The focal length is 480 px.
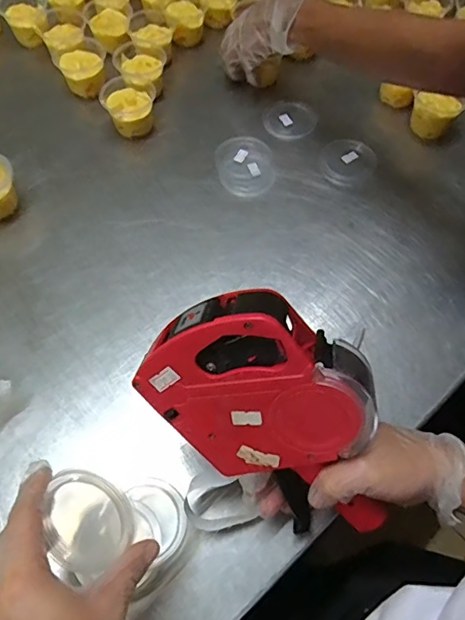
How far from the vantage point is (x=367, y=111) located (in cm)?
73.1

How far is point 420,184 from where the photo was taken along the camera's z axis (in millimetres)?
626

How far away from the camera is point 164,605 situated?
405 millimetres

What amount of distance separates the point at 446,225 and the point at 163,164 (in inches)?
14.74

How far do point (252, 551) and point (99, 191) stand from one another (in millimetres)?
459

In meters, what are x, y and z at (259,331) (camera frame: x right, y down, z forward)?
(0.017, 0.013, 0.297)

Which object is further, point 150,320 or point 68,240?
point 68,240

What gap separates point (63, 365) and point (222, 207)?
0.27 m

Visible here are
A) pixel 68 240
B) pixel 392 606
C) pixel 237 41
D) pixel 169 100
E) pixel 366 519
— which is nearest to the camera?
pixel 392 606

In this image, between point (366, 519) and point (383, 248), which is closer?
point (366, 519)

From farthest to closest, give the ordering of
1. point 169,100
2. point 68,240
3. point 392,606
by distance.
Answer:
point 169,100, point 68,240, point 392,606

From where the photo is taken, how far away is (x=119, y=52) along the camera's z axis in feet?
2.27

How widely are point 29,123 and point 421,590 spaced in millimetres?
756

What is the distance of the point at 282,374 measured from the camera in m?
0.31

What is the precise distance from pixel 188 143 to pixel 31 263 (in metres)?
0.28

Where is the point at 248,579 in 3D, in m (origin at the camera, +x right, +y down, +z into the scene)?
(0.014, 0.232, 0.412)

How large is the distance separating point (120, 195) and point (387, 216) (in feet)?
1.11

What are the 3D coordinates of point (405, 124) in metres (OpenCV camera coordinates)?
(0.250, -0.268, 0.693)

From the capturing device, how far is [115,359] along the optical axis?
50.4 centimetres

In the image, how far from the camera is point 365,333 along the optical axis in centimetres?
51.4

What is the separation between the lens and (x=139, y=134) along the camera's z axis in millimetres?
664

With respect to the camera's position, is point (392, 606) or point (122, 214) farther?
point (122, 214)

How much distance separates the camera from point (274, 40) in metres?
0.60
